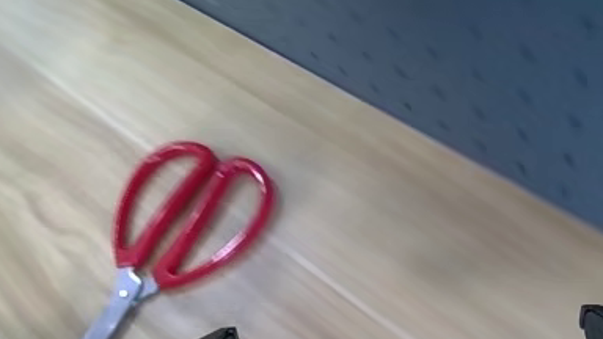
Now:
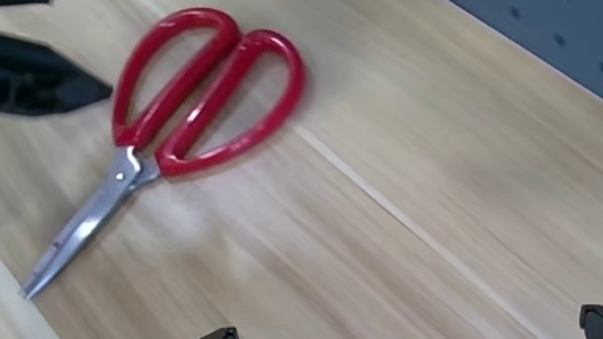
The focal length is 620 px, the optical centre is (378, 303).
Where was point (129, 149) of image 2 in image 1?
[130, 269]
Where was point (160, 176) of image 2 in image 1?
[158, 290]
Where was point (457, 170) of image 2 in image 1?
[409, 262]
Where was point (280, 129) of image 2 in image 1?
[256, 240]
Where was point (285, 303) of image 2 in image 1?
out of view
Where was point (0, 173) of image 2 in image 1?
[21, 299]
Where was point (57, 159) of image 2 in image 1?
[68, 283]
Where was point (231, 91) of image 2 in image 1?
[213, 213]
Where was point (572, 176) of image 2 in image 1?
[506, 258]
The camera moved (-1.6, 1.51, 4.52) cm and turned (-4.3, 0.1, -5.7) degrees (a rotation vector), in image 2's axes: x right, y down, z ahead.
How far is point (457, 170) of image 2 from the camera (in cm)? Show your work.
Same point in image 1: (409, 262)
Lens distortion: small
With the camera's turn undone = (409, 262) rotated by (4.3, -0.1, 5.7) degrees = (414, 218)
Parallax in y = 218 - 170 = 48 px
Pixels from centre = 218 - 303 = -85 px
Depth = (focal length * move down - pixels from centre * move ahead) / parallax = (620 * 1.51 - (-85) * 4.52) / 48 = (936.2 - (-384.2)) / 48 = 1320.4 / 48 = 27.5 cm
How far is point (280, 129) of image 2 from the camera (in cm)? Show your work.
Same point in image 1: (256, 240)
Lens distortion: small
With the camera's turn undone = (256, 240) rotated by (4.3, -0.1, 5.7) degrees = (263, 181)
Parallax in y = 181 - 129 = 52 px
Pixels from centre = 181 - 303 = -122 px
Depth = (focal length * move down - pixels from centre * move ahead) / parallax = (620 * 1.51 - (-122) * 4.52) / 52 = (936.2 - (-551.44)) / 52 = 1487.64 / 52 = 28.6 cm
